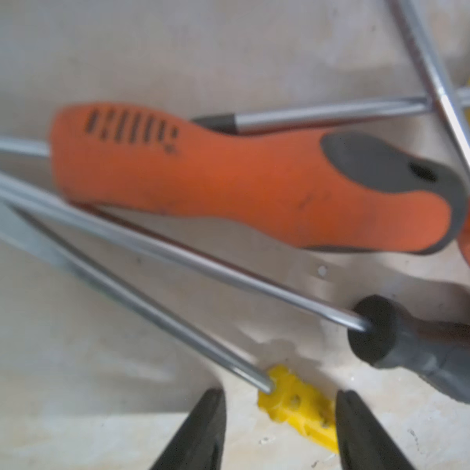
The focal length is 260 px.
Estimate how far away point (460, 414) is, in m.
0.152
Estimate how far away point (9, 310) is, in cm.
6.3
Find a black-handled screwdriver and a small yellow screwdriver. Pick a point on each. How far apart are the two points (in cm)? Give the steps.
Black-handled screwdriver: at (436, 357), depth ≈ 8.6 cm
Small yellow screwdriver: at (297, 406), depth ≈ 9.1 cm
Offset across the image ≈ 4.8 cm
Depth offset = 9.1 - 8.6 = 0.5 cm
Distance = sqrt(offset across the image^2 + depth offset^2) = sqrt(4.8^2 + 0.5^2) = 4.8 cm
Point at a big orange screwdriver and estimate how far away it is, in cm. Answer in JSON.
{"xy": [253, 179], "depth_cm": 4.9}
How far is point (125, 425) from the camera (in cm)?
8.8
